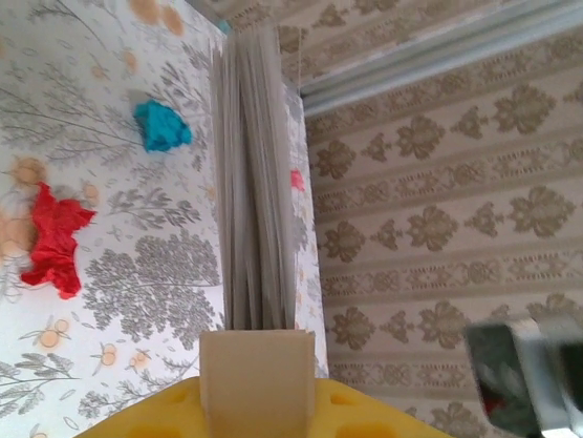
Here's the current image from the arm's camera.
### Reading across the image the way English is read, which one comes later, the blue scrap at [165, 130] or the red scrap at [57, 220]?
The blue scrap.

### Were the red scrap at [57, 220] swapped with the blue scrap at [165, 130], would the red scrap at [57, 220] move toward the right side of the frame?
Yes.

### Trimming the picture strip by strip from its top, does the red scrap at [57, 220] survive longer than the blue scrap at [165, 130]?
Yes.

